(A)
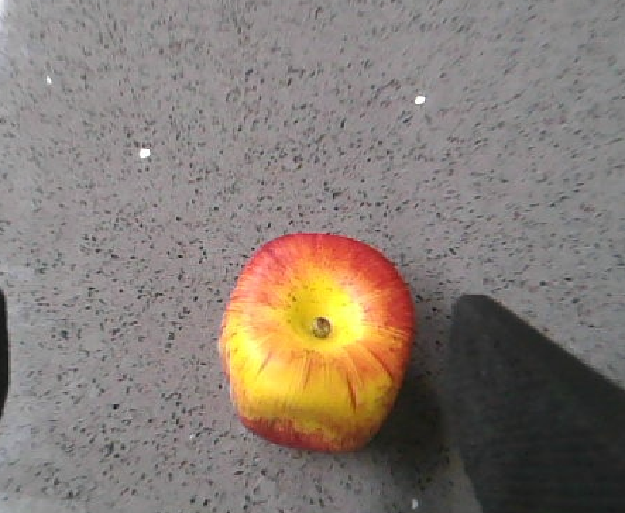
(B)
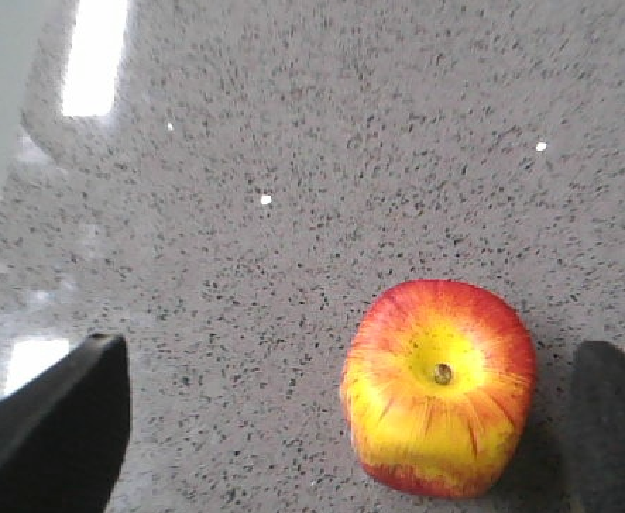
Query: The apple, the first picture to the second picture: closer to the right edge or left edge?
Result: Right edge
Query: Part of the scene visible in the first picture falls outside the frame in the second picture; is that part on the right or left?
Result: Right
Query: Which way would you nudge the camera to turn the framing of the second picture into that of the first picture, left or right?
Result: Right
